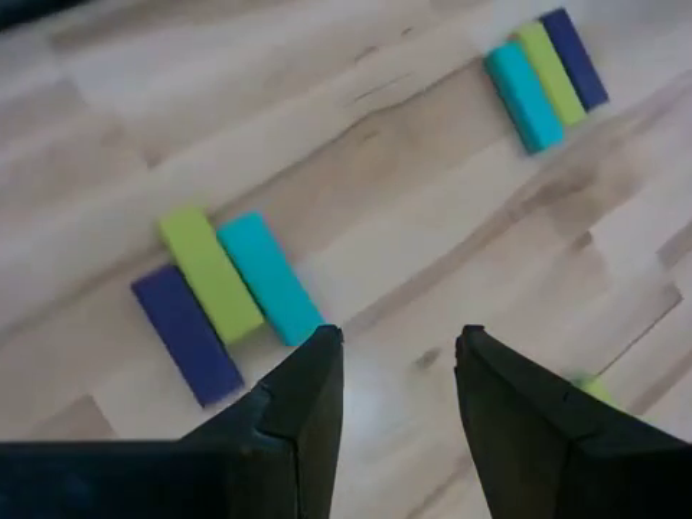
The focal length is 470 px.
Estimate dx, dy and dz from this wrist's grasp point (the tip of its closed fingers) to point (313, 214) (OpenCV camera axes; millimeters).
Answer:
(-32, -47, 173)

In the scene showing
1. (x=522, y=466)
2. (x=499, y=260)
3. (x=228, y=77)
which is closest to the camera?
(x=522, y=466)

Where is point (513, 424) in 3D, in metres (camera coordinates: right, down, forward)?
(0.027, 0.026, 0.073)

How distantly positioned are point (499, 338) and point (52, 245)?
0.266 metres

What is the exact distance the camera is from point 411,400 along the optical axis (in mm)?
282

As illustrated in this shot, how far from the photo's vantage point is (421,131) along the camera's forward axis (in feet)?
1.004

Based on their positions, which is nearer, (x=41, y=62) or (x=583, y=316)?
(x=41, y=62)

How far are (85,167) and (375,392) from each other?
205 mm

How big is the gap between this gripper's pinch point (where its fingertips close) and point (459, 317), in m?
0.197

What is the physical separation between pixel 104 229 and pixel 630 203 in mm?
355

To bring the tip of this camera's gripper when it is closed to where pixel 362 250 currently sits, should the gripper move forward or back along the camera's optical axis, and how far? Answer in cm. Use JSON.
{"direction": "forward", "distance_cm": 17.7}

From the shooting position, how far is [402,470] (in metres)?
0.276

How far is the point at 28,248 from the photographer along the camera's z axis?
0.242m

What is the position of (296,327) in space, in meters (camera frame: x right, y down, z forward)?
(-0.027, 0.037, 0.256)

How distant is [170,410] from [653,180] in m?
0.373

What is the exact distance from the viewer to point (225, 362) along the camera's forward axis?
0.806ft

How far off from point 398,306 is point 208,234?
0.120 metres

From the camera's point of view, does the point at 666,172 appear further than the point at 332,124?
Yes

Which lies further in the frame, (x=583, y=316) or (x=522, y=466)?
(x=583, y=316)

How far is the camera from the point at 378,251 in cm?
28.9

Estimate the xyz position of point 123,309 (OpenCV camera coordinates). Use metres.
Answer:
(-0.118, 0.026, 0.249)

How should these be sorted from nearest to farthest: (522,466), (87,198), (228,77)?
(522,466), (87,198), (228,77)

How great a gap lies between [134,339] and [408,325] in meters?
0.155

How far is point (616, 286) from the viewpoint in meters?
0.330

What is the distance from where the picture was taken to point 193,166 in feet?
0.878

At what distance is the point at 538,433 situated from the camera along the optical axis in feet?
0.213

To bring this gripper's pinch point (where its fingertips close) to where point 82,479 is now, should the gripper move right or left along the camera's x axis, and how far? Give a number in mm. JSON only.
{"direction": "left", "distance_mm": 33}
